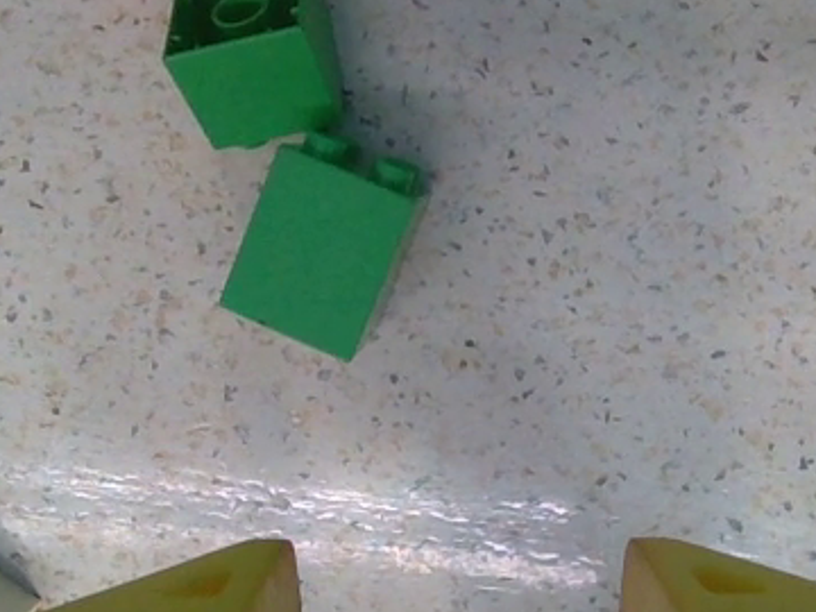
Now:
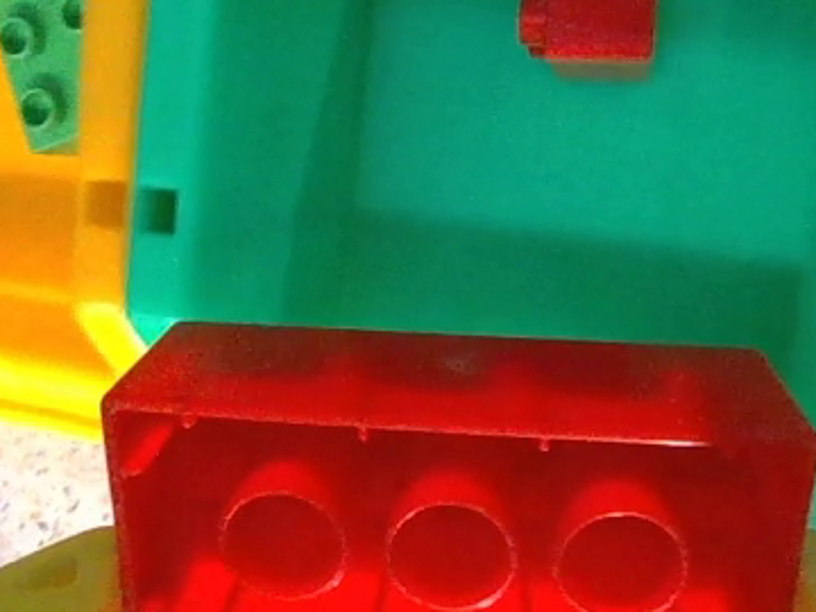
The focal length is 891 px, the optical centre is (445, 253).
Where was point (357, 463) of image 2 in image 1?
moved
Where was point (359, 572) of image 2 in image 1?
moved
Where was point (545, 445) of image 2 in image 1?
moved
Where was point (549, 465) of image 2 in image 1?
moved
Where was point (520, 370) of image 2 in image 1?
moved
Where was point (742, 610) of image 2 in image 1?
on the gripper
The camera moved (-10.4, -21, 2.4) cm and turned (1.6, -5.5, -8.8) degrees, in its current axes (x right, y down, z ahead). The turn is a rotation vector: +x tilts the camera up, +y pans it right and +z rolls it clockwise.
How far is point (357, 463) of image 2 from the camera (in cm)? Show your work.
In image 1: it moved, so can't triangulate
Depth ≈ 7.6 cm
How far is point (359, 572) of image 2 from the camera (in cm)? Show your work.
In image 1: it moved, so can't triangulate
Depth ≈ 7.9 cm
